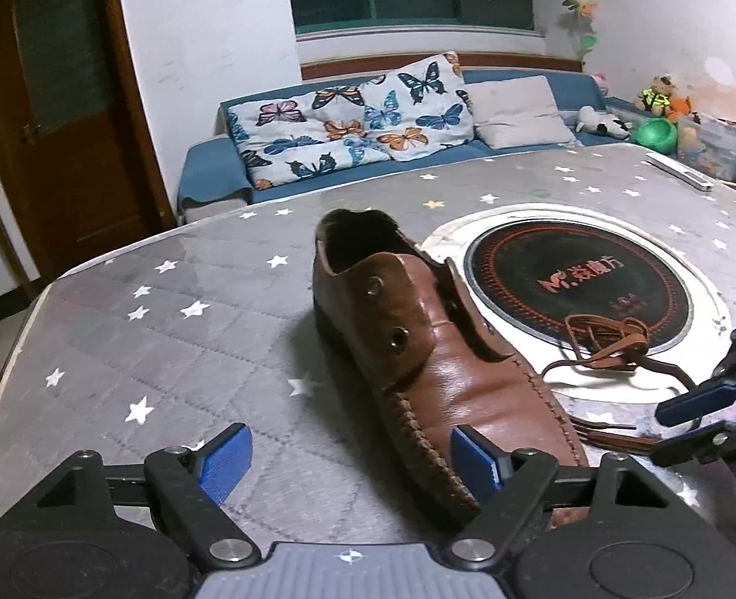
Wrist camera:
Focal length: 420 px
### How far is the surface at <603, 424> from me, looking through this camera (m)?
0.22 m.

### Tell me the distance between the camera and the surface at <77, 119>. Give it in m.
1.69 m.

### The surface at <240, 42> closer than 1 m to the lens? Yes or no?
No.

### From the camera's viewpoint, is the surface at <316, 54> closer in than the surface at <373, 141>? Yes or no?
No.

### Depth reading at the surface at <108, 443> (m)?
0.24 m.

